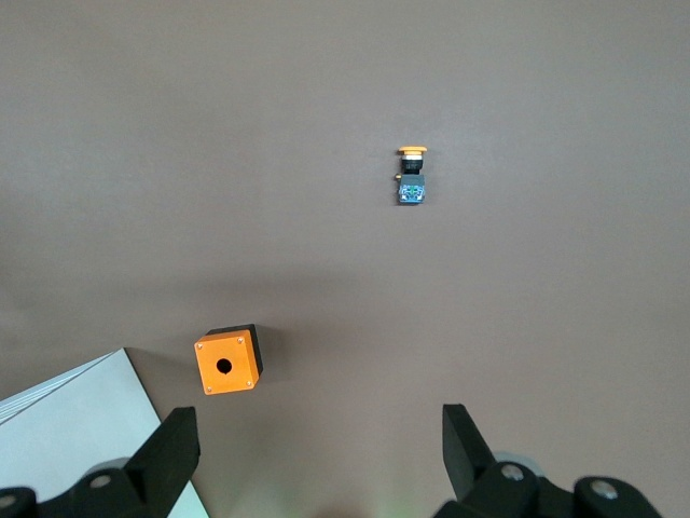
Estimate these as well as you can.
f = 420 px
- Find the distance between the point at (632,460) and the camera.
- 65.1 centimeters
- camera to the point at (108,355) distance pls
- 62.2 centimeters
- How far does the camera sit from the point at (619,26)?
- 56.3 centimeters
